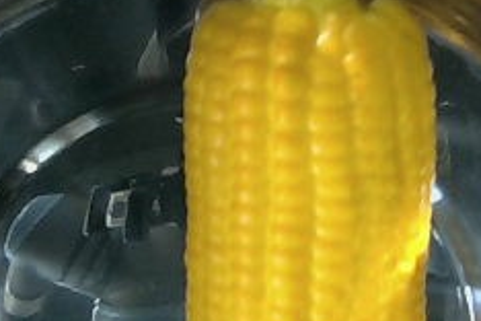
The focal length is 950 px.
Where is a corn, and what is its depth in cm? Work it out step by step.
Pixel: (309, 95)
Edge pixels: (188, 279), (422, 279)
Size in the image = 422 - 188 = 234 px
Physical size ≈ 4.7 cm
Depth = focal length · physical size / size in the image = 950 · 4.7 / 234 = 19.1 cm
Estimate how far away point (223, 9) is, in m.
0.183
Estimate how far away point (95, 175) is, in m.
0.227
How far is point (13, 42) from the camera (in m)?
0.198
